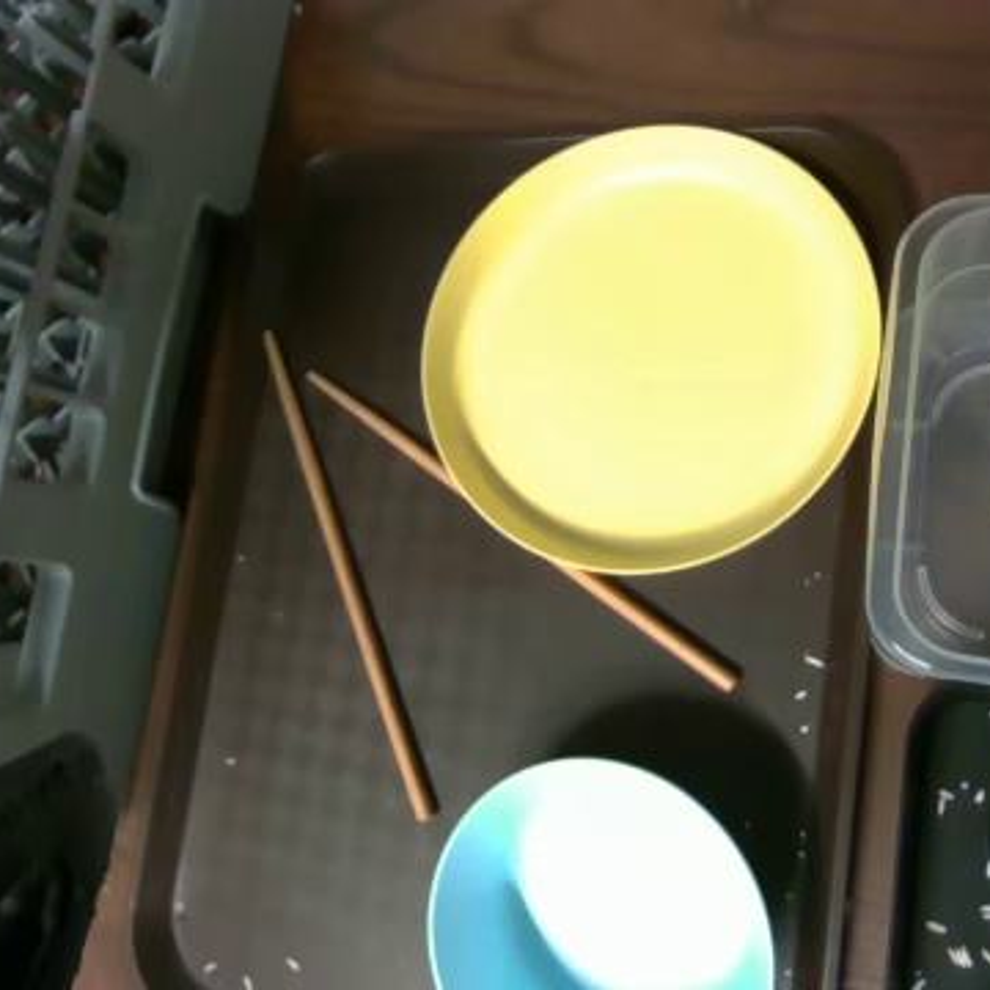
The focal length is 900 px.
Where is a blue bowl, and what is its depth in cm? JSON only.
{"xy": [592, 889], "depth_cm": 34.0}
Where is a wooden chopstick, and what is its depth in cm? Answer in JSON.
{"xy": [397, 724], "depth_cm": 37.8}
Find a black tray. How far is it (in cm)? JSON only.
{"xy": [287, 851], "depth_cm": 38.9}
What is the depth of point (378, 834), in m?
0.376
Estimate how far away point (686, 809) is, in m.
0.317
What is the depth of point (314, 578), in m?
0.408
